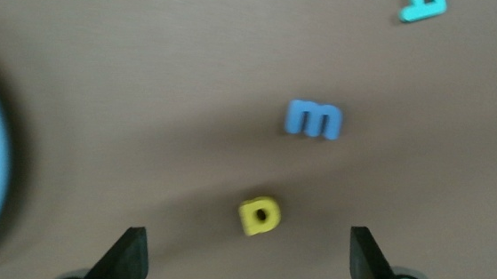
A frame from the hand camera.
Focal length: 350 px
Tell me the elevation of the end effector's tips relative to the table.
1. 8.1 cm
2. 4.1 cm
1
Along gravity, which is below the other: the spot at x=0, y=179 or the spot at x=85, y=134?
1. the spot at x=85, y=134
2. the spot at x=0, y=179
1
